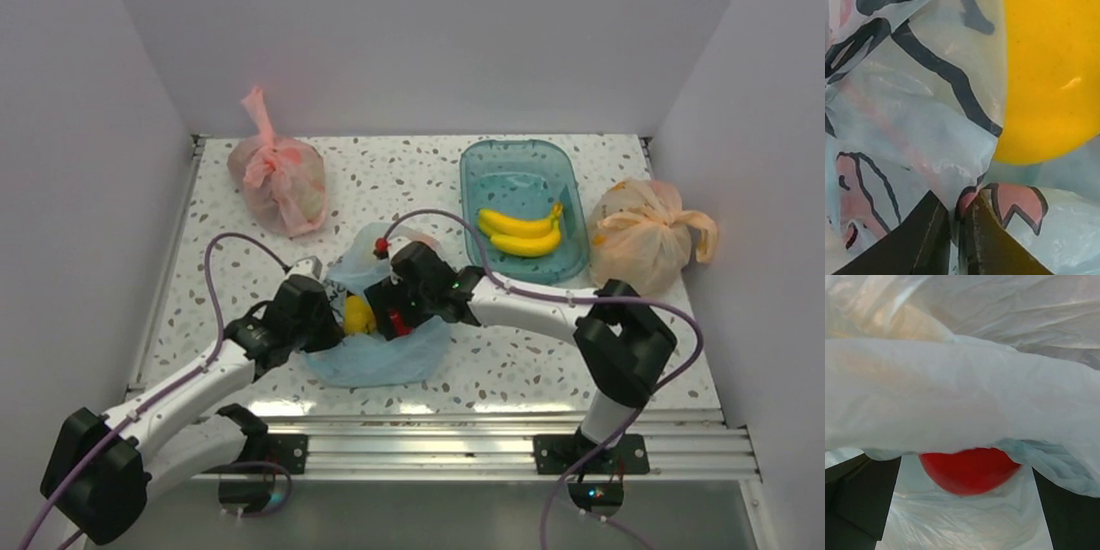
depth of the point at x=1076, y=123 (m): 0.16
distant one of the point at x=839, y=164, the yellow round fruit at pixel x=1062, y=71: point at x=839, y=164
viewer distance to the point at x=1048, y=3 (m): 0.14
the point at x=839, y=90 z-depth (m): 0.16
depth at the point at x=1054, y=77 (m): 0.15
